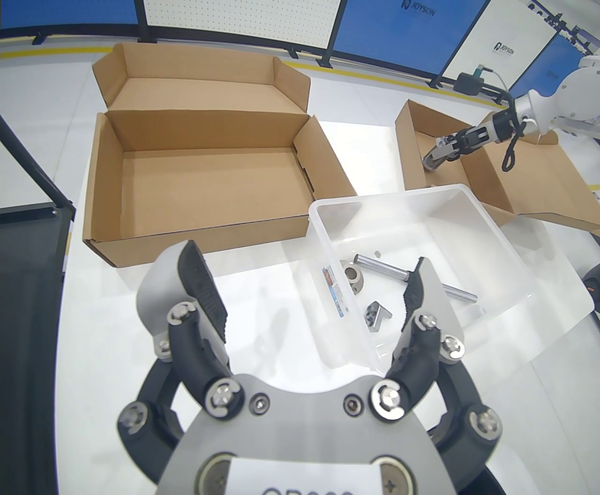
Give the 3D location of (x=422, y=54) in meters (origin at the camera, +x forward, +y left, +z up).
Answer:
(1.886, -1.142, 1.758)

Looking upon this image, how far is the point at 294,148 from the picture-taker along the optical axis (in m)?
0.44

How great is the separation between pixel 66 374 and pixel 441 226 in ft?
1.89

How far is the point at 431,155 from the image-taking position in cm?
47.8

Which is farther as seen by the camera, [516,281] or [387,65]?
[387,65]

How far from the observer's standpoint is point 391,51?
182.3 cm

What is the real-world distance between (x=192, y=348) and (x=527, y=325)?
21.62 inches

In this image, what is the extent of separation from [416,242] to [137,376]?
452 millimetres

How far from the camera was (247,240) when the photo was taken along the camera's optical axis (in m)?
0.31

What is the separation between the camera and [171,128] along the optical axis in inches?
13.23

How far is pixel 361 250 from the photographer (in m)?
0.37

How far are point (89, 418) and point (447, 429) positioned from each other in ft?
1.01

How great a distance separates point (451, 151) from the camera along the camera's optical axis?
434 millimetres

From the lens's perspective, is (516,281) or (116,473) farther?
(516,281)

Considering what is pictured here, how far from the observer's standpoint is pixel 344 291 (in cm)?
22.6

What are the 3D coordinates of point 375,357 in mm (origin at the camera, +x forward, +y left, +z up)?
(200, -72, -98)

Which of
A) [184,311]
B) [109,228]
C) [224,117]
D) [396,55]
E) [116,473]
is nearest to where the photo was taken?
[184,311]

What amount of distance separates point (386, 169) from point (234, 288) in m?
0.41

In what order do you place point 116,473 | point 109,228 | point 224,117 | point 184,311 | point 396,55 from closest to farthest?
point 184,311 → point 116,473 → point 109,228 → point 224,117 → point 396,55

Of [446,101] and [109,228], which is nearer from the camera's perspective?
[109,228]

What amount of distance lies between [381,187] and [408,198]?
0.14 meters

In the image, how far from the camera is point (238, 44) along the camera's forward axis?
61.24 inches

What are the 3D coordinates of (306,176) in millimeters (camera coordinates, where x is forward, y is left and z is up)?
(413, -22, 135)
